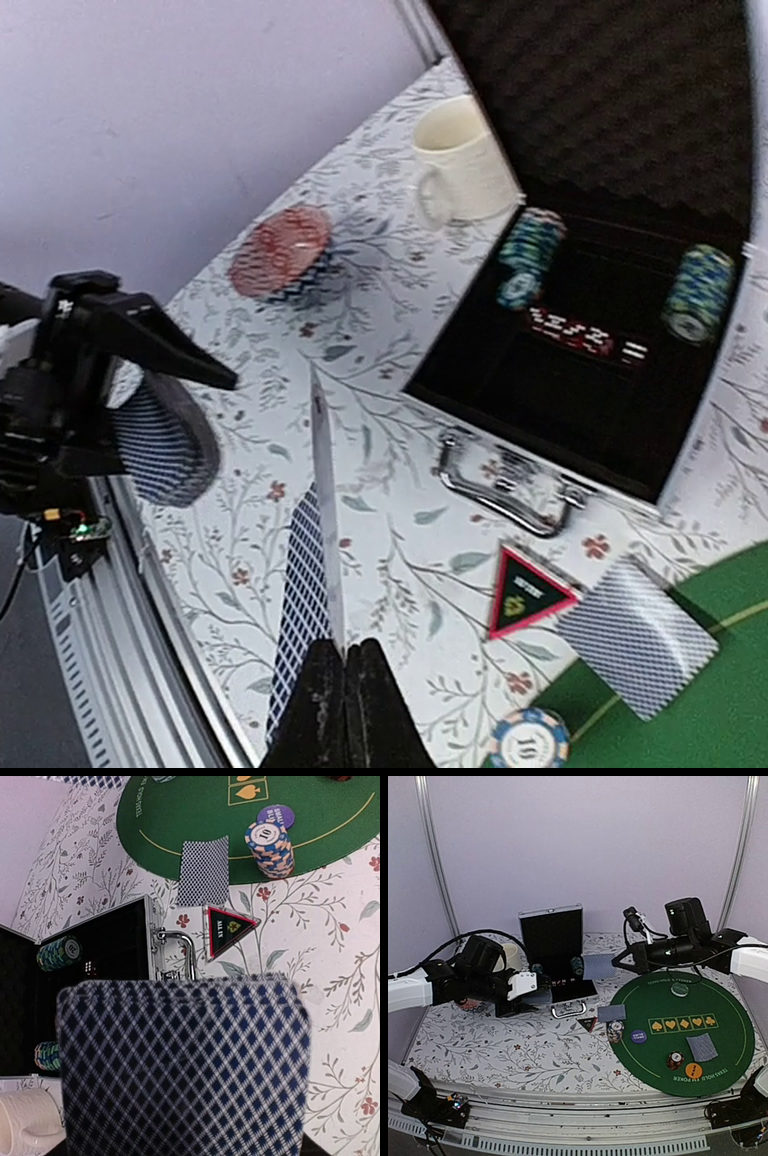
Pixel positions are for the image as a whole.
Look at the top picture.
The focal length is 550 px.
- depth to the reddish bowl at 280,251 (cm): 56.3
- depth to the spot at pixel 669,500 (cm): 30.8
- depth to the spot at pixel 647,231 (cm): 36.4
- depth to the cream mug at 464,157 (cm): 43.7
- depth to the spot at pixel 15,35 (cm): 42.3
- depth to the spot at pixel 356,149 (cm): 65.7
